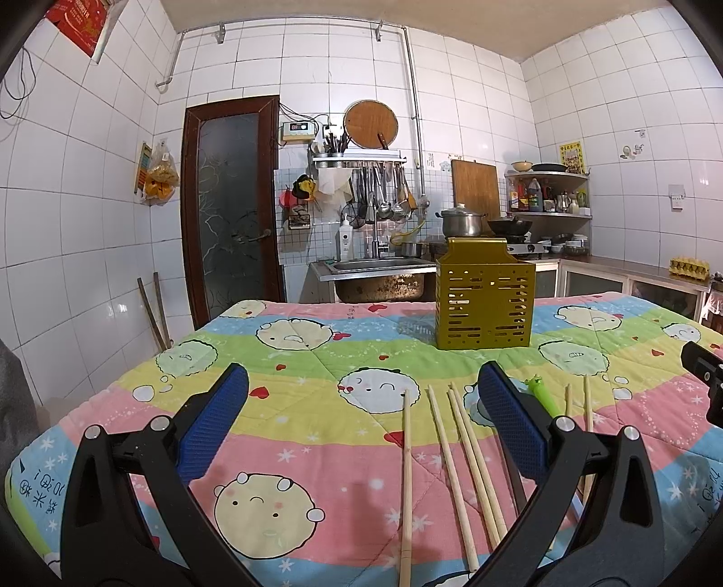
depth of the surface at <413, 411>
It's 0.26 meters away.
How far is the surface at <256, 63> away from the surface at <166, 328>?
About 1.88 meters.
distance from camera to the surface at <256, 63>?
Estimated at 1.35 meters.
Between the surface at <403, 396> and the surface at <424, 236>, which is nearer the lens?
The surface at <403, 396> is closer to the camera.
Is the surface at <121, 262> more distant from the camera than 2 meters?
no
I'd like to know the distance between the surface at <121, 262> and the surface at <403, 396>.
I'd say 1.56 meters.
Compute the depth of the surface at <166, 328> in camera coordinates.
Around 1.48 meters.
